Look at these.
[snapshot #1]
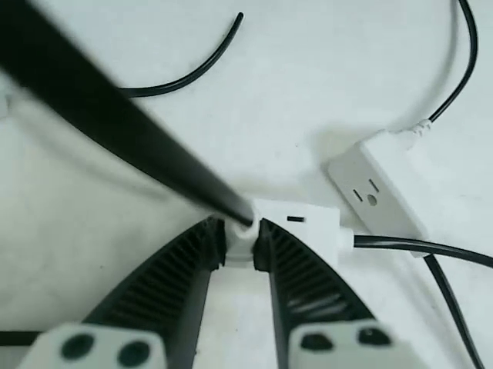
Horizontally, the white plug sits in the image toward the right.
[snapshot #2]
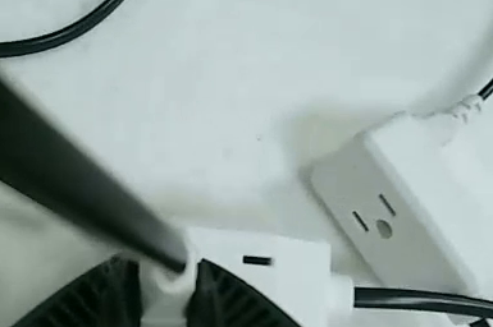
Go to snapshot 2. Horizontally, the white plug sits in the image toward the right.
